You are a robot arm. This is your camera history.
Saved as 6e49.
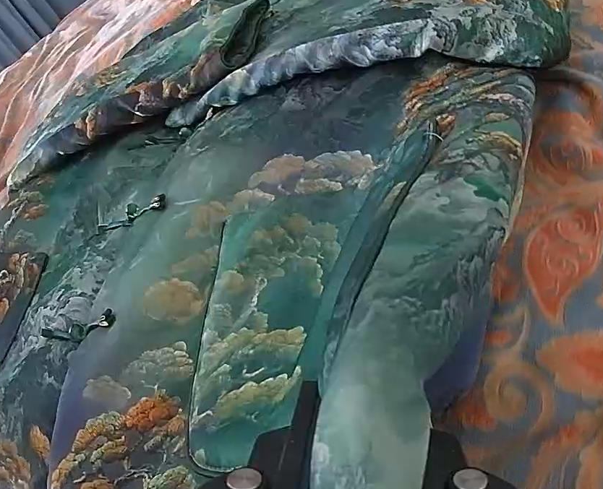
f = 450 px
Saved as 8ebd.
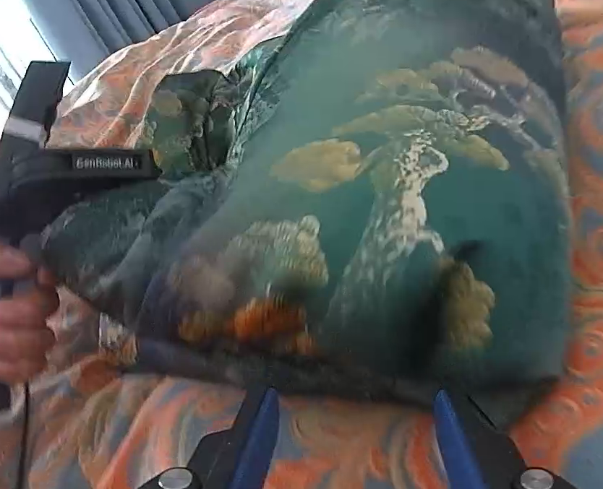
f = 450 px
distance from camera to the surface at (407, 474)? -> About 12 cm.
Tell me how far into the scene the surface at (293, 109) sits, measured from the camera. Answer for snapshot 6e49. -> About 27 cm.
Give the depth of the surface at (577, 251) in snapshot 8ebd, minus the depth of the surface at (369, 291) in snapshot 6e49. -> 4 cm.
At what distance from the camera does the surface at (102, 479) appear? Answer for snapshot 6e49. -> About 18 cm.
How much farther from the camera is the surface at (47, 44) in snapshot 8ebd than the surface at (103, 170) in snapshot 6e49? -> 125 cm.
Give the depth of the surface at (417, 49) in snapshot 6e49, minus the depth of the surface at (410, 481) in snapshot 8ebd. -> 12 cm.
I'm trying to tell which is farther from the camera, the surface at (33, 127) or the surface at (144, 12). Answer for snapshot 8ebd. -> The surface at (144, 12).
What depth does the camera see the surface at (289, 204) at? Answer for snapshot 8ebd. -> About 15 cm.
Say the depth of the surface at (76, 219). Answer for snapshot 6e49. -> About 33 cm.
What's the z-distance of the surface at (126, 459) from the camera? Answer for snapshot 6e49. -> About 18 cm.
